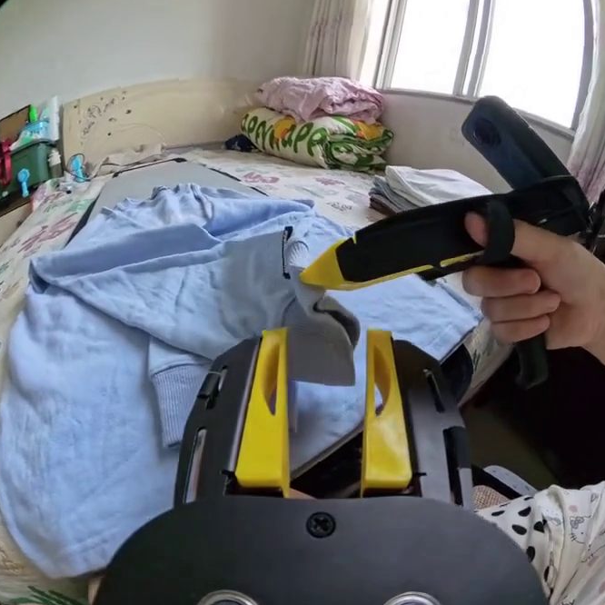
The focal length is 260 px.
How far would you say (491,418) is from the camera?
0.898 m

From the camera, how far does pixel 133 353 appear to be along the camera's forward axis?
26.3cm

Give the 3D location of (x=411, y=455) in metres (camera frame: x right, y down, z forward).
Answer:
(0.030, 0.043, 0.060)

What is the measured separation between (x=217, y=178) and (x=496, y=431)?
5.454 ft

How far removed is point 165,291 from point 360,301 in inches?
11.27

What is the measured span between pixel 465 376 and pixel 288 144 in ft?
6.057

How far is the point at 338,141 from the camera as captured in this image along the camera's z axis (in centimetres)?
154.5

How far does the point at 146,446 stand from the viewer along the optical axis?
184 mm

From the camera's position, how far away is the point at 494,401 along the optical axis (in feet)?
3.166

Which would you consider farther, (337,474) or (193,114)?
(193,114)

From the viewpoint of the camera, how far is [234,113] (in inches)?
89.06

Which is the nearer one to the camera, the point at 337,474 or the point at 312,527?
the point at 312,527

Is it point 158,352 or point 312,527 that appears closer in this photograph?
point 312,527

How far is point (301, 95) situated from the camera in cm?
147.9

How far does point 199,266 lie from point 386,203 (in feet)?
2.098

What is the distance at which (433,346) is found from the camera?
31.0 centimetres

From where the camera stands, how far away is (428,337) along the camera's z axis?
32.3 cm

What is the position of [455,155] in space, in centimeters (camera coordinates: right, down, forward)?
(100.3, -102.4, 138.6)

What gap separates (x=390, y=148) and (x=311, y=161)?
730mm

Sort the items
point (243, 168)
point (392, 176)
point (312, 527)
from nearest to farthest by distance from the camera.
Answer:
point (312, 527) < point (392, 176) < point (243, 168)

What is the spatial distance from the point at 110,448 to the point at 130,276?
285 millimetres

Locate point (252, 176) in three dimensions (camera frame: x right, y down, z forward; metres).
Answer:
(-0.244, -0.592, 1.127)

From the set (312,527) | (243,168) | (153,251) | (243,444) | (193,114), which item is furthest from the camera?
(193,114)
